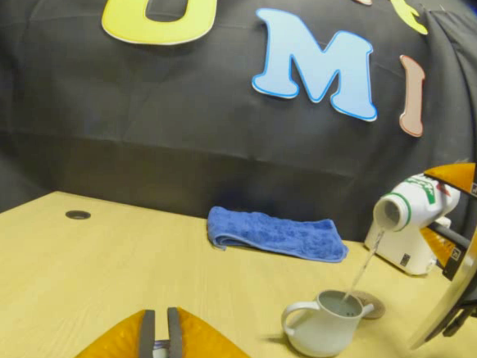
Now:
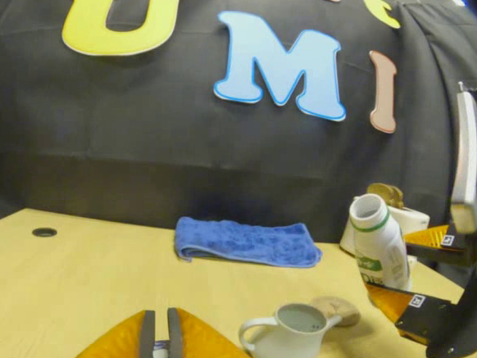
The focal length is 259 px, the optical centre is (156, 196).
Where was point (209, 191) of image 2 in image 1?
[243, 182]
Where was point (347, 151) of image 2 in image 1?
[377, 151]
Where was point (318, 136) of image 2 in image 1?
[350, 134]
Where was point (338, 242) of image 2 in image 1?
[363, 240]
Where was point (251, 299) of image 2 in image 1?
[283, 289]
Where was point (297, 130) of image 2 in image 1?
[330, 128]
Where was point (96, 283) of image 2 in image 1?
[133, 266]
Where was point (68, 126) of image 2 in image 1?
[105, 112]
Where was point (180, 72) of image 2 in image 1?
[219, 64]
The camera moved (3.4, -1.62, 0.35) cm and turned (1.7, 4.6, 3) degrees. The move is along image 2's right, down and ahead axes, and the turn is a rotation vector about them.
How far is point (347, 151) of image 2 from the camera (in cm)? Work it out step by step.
In image 1: (377, 151)
Lens distortion: too large to triangulate
Depth by eye ≈ 59.1 cm
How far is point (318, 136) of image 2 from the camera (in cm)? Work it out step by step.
In image 1: (350, 134)
Lens distortion: too large to triangulate
Depth by eye ≈ 59.2 cm
